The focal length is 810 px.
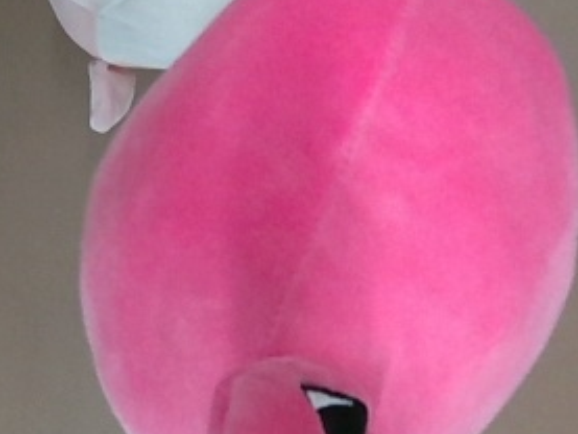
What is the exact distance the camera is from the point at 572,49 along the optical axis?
559 mm

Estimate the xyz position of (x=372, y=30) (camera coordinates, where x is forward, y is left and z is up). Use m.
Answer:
(0.210, -0.021, 0.047)

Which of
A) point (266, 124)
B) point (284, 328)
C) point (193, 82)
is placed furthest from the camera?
point (193, 82)

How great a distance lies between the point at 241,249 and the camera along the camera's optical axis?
0.19m

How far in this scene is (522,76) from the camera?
0.22 meters

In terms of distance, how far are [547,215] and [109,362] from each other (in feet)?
0.39

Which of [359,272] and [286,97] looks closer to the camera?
[359,272]

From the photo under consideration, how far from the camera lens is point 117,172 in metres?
0.23

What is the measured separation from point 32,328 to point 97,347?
0.59 metres

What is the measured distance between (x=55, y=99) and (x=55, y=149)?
0.04 m

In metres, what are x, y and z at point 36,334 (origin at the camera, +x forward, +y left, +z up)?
(0.769, 0.239, -0.113)

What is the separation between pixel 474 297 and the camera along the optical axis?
0.641 feet

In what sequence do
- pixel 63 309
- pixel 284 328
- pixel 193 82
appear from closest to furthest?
pixel 284 328 → pixel 193 82 → pixel 63 309

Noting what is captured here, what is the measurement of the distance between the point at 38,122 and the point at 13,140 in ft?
0.10

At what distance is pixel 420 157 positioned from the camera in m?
0.20

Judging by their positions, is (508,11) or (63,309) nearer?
(508,11)

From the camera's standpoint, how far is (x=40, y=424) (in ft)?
2.77

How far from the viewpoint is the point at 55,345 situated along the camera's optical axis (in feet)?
2.54

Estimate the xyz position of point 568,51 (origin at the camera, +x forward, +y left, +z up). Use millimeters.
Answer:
(561, -193, 114)

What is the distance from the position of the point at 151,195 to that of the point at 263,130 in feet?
0.12

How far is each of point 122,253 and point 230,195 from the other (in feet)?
0.12

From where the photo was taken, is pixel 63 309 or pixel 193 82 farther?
pixel 63 309

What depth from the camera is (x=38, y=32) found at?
0.60 meters
